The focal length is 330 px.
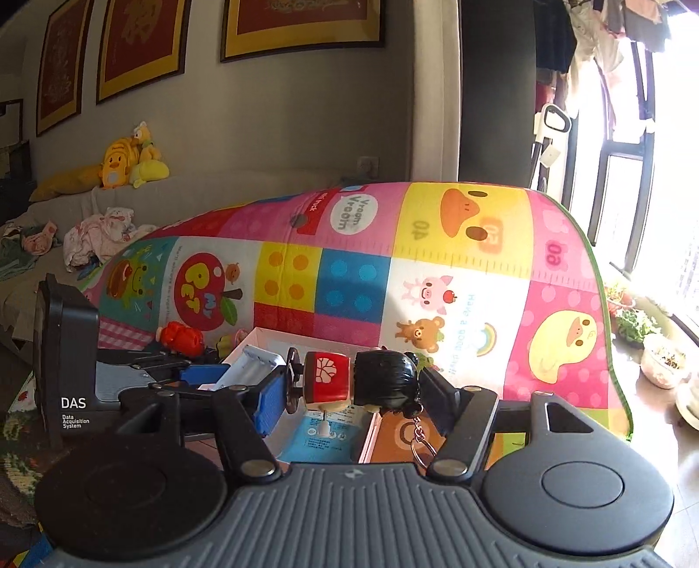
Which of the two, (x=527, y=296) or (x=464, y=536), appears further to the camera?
(x=527, y=296)

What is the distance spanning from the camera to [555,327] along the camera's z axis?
1.369 ft

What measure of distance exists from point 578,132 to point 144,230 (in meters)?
3.147

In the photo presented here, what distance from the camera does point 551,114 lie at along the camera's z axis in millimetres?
1013

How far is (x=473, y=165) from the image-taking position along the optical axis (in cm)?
79.6

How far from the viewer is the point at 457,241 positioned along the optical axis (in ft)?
1.430

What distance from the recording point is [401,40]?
0.957 meters

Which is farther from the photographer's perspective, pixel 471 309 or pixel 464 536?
pixel 471 309

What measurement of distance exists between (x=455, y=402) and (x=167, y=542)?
86 mm

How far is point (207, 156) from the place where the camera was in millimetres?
1249

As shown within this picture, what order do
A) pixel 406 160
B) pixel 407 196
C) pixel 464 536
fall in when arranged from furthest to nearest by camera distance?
pixel 406 160
pixel 407 196
pixel 464 536

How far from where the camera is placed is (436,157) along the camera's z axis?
2.003 ft

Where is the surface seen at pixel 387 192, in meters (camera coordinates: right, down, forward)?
(0.054, -0.164, 0.502)

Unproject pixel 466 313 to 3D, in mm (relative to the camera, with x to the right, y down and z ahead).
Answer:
(159, 26, 440)

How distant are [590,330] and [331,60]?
1242 mm

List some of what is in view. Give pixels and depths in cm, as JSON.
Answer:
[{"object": "grey wall", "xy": [306, 109], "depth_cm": 113.0}, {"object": "sofa", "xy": [184, 197], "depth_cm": 112.5}]

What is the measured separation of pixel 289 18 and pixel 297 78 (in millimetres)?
294

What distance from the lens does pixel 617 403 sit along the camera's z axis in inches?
15.15
